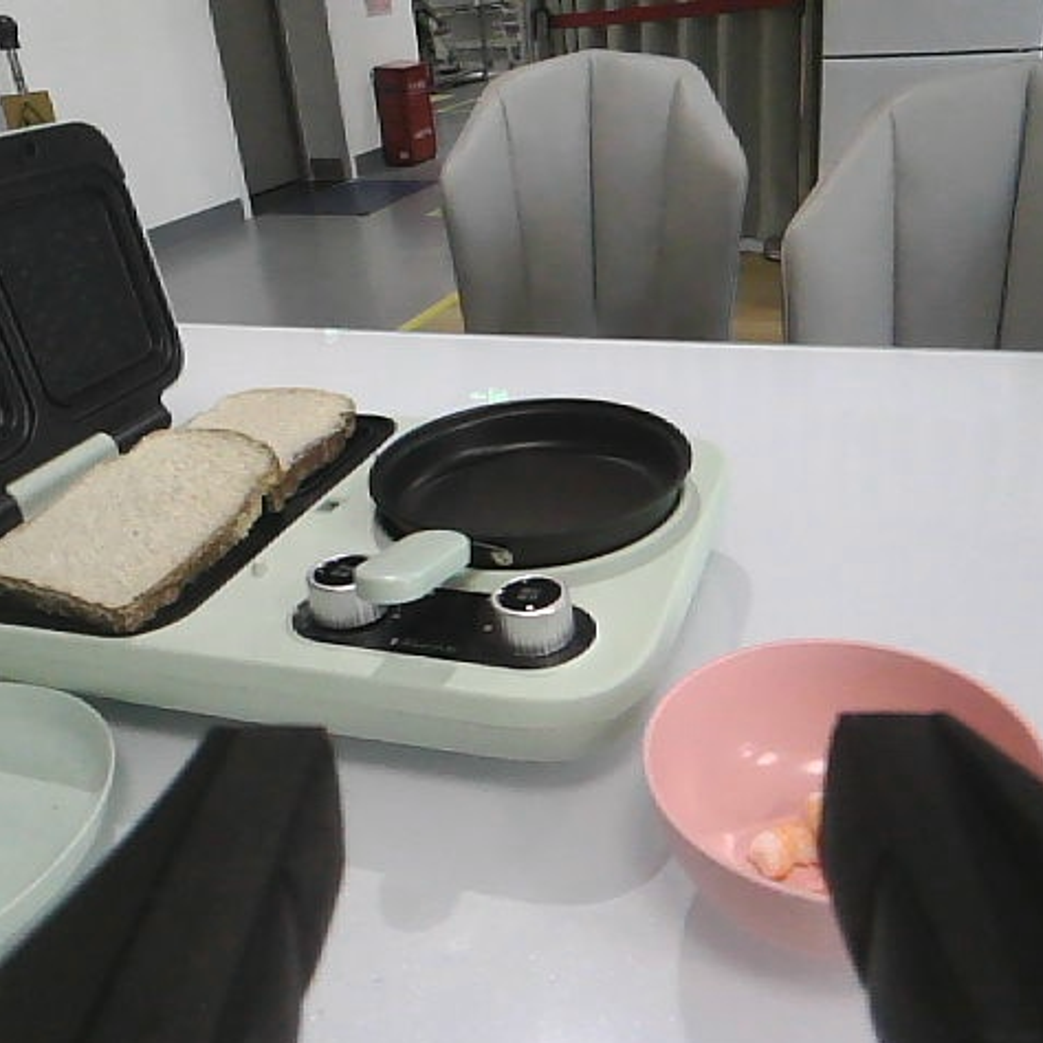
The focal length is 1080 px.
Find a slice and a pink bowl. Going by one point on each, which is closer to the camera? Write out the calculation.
Slice: at (152, 515), depth ≈ 51.9 cm
Pink bowl: at (740, 736), depth ≈ 41.1 cm
Depths: 41.1 < 51.9
Answer: pink bowl
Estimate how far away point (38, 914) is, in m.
0.40
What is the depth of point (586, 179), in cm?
179.2
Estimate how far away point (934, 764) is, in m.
0.09
